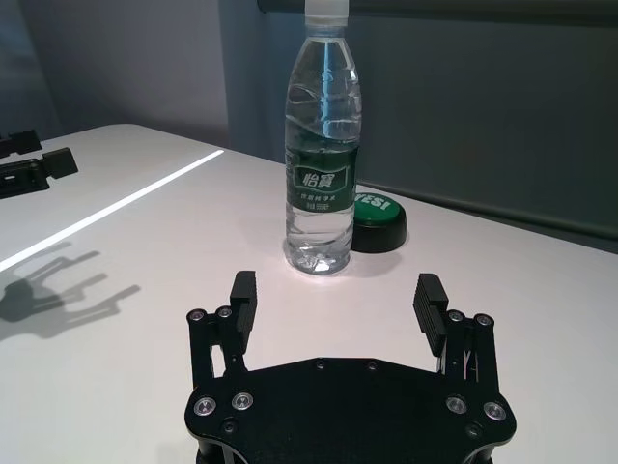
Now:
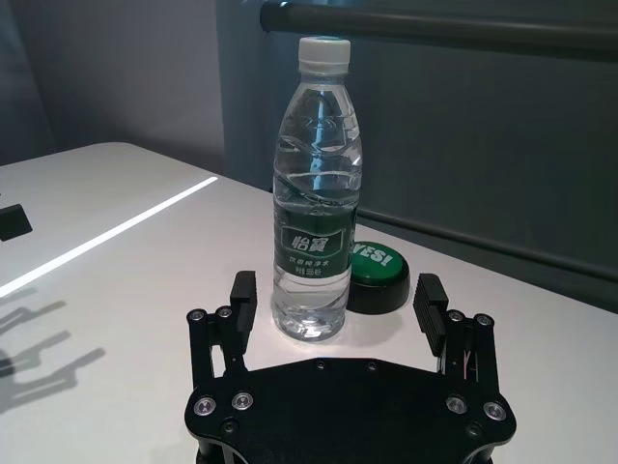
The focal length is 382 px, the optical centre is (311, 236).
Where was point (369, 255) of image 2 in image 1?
[369, 202]
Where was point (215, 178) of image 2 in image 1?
[221, 151]
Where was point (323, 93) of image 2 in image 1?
[327, 44]
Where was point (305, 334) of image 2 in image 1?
[316, 269]
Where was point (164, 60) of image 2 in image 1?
[168, 42]
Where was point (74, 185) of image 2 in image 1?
[90, 160]
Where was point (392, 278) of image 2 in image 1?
[391, 220]
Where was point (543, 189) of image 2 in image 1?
[530, 157]
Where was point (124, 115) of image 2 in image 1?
[129, 98]
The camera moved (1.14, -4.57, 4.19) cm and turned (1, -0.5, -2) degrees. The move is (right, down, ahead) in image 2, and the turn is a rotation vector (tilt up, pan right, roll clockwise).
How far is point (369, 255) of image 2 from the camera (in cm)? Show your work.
In image 1: (369, 202)
Lens distortion: small
Without the rotation = (369, 202) rotated by (-1, 0.5, 2) degrees = (373, 211)
Disparity in y = 211 - 255 = -44 px
Pixels from centre = 211 - 236 = -25 px
Depth = (focal length * move down - pixels from centre * move ahead) / disparity = (382 * (-4.57) - (-25) * 4.19) / (-44) = (-1745.74 - (-104.75)) / (-44) = -1640.99 / (-44) = 37.3 cm
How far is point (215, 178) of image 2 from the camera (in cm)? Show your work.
In image 1: (221, 151)
Lens distortion: small
Without the rotation = (221, 151) rotated by (-1, 0.5, 2) degrees = (228, 155)
Disparity in y = 155 - 178 = -23 px
Pixels from centre = 155 - 236 = -81 px
Depth = (focal length * move down - pixels from centre * move ahead) / disparity = (382 * (-4.57) - (-81) * 4.19) / (-23) = (-1745.74 - (-339.39)) / (-23) = -1406.35 / (-23) = 61.1 cm
